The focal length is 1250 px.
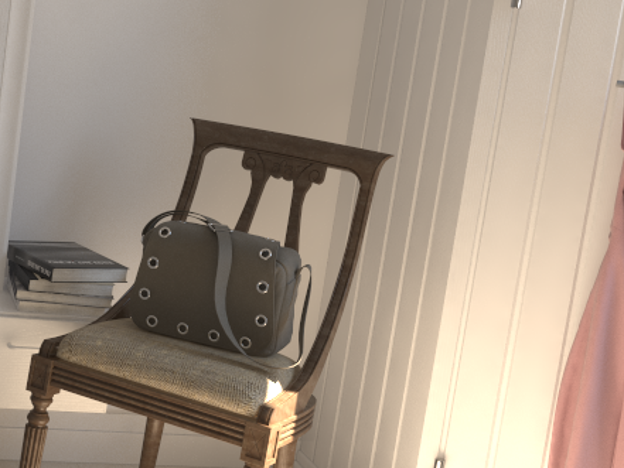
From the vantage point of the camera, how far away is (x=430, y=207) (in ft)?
8.99

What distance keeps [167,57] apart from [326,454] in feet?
3.44

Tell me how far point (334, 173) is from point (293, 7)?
1.42ft

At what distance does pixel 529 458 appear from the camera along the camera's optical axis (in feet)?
8.58

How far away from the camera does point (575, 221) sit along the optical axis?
254 cm

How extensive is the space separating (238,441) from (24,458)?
467 mm

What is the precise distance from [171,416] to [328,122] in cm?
107

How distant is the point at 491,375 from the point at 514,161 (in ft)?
1.44

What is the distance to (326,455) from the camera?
123 inches

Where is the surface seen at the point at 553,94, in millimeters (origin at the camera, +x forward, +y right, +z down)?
(2538, 478, -281)

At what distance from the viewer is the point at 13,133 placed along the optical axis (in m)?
2.73

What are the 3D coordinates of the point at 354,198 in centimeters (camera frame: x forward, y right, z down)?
(311, 10, -9)

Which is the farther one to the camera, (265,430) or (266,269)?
(266,269)

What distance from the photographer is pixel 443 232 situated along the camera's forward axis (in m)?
2.68

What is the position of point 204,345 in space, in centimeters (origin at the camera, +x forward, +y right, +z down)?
(244, -21, 22)

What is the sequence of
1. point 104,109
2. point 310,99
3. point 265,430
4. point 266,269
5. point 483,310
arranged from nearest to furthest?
point 265,430 < point 266,269 < point 483,310 < point 104,109 < point 310,99

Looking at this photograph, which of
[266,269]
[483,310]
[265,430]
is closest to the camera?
[265,430]

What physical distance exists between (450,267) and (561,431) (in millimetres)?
386

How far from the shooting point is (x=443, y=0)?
108 inches

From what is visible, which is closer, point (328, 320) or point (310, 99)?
point (328, 320)

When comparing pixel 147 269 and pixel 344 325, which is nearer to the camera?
pixel 147 269

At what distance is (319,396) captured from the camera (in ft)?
10.5

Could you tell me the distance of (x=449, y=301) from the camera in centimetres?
265
